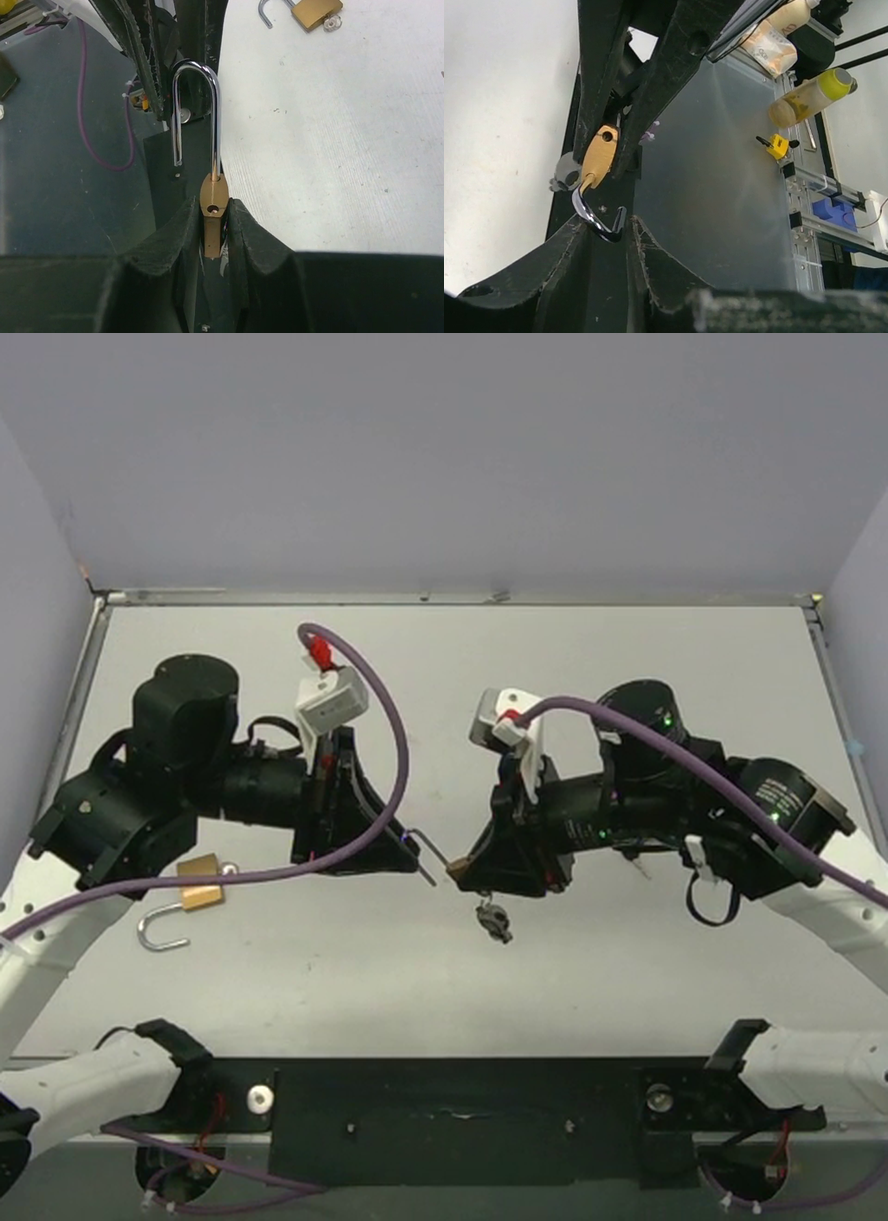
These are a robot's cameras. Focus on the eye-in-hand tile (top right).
The front-to-back separation from the point at <559, 150> back to the point at <853, 222> is 0.407 metres.
The distance between the lens and the point at <771, 128> is 0.911 metres.
Between the point at <485, 177> and the point at <718, 263>, the nearer to the camera turns out to be the point at <485, 177>.
From the camera's viewpoint, the closer of the point at <446, 51> and the point at <536, 268> is the point at <536, 268>.
Taking depth into account, the point at <853, 222> and the point at <485, 177> are 0.850 metres apart.
The point at <718, 263> lies at a distance from the point at <446, 51> of about 0.540 metres.
The estimated distance from the point at <771, 128> to the point at <559, 150> is 0.546 metres.
